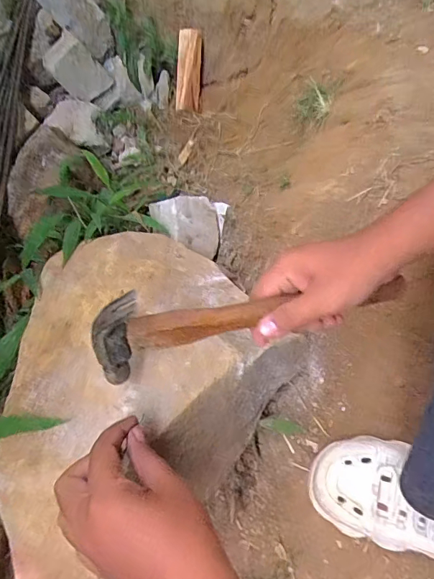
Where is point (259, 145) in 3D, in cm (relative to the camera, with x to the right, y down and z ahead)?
(7.3, -24.9, 73.7)

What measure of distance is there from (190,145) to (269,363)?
0.470 metres

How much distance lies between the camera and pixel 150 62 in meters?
0.806

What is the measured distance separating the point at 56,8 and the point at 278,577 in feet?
3.178

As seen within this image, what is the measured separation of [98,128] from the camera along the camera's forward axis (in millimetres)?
792

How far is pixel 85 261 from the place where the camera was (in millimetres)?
529

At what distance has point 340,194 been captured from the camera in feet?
1.896

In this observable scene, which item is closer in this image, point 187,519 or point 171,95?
point 187,519

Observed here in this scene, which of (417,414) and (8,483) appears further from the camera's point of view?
(417,414)

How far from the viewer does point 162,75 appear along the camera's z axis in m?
0.821

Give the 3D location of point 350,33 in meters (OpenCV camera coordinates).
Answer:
(0.233, -0.447, 0.745)

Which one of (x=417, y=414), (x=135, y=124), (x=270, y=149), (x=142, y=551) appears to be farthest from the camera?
(x=135, y=124)

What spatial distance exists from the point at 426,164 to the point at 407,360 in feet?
0.847

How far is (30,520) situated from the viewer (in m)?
0.391

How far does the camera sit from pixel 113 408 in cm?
40.5

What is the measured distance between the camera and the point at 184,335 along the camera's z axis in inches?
14.38

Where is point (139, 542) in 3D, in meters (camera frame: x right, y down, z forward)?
(-0.049, 0.160, 0.271)

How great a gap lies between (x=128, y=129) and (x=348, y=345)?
0.567 metres

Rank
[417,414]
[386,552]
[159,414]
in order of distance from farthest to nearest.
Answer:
1. [417,414]
2. [386,552]
3. [159,414]

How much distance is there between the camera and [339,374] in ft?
1.808

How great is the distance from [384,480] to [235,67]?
74.2cm

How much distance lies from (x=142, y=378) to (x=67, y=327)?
0.127 meters

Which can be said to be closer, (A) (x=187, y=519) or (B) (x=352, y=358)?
(A) (x=187, y=519)
